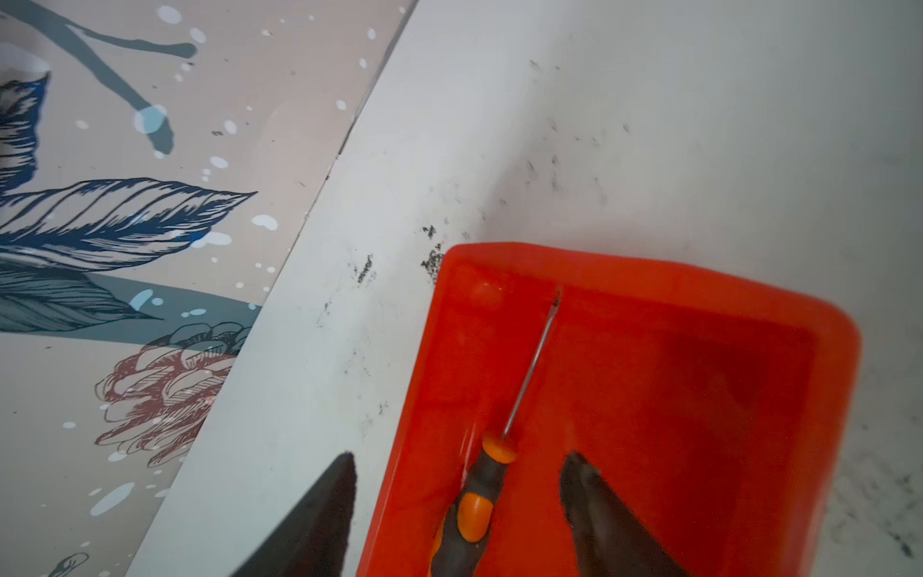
1. how far forward along the gripper's pointing direction is the screwdriver relative to the finger tips
In centimeters, please. No need to be exact. Format: JSON
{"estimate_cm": 3}
2. Gripper-to-screwdriver alignment offset, please. In centimeters, please. No need to be exact. Format: JSON Use signs: + is right and up.
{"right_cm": 0, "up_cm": -8}
